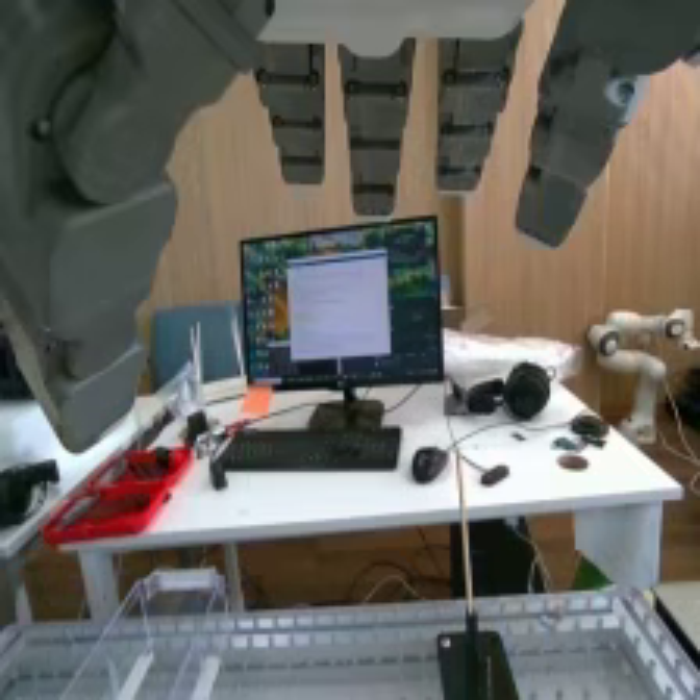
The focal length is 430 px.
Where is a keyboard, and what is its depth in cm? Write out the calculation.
Pixel: (251, 451)
Opposite edges: (226, 450), (398, 450)
Span in the image = 398 - 226 = 172 px
True span ≈ 43.2 cm
Depth = focal length × true span / span in the image = 430 × 43.2 / 172 = 108.0 cm
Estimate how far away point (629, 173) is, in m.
2.633
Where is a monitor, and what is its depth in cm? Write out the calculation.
Pixel: (351, 307)
Opposite edges: (246, 310), (439, 301)
Span in the image = √((439 - 246)² + (310 - 301)²) = 193 px
True span ≈ 52.8 cm
Depth = focal length × true span / span in the image = 430 × 52.8 / 193 = 117.6 cm
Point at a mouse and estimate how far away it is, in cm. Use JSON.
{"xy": [429, 464], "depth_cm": 88.6}
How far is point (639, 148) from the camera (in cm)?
261.1
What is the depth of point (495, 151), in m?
2.534
